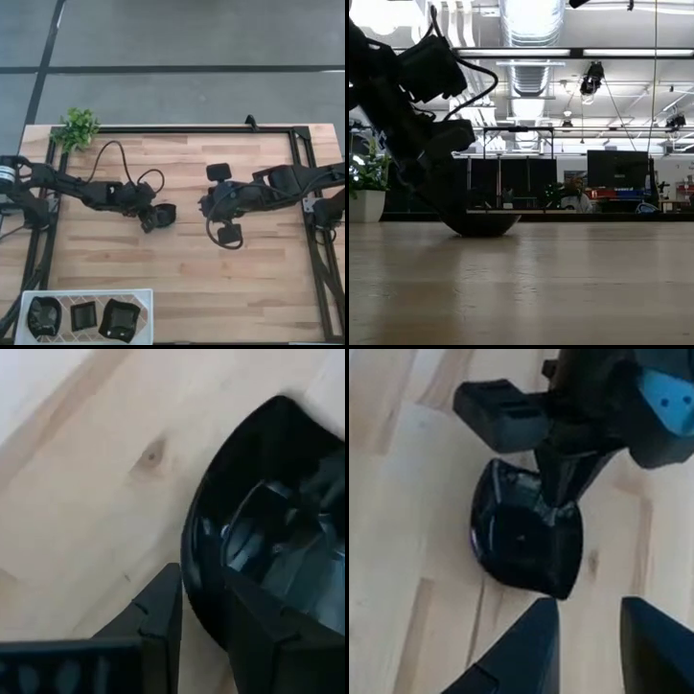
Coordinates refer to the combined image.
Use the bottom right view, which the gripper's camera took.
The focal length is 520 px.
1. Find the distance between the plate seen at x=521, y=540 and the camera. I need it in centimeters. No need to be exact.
Maybe 38 centimeters.
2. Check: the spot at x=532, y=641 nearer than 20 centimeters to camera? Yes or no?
Yes
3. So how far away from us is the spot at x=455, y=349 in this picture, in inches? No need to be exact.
The camera is 17 inches from the spot at x=455, y=349.
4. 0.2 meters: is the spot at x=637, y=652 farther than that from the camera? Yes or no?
No
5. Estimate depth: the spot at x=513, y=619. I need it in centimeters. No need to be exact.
It's roughly 38 centimeters from the lens.
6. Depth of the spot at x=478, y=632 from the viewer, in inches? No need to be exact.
About 14 inches.
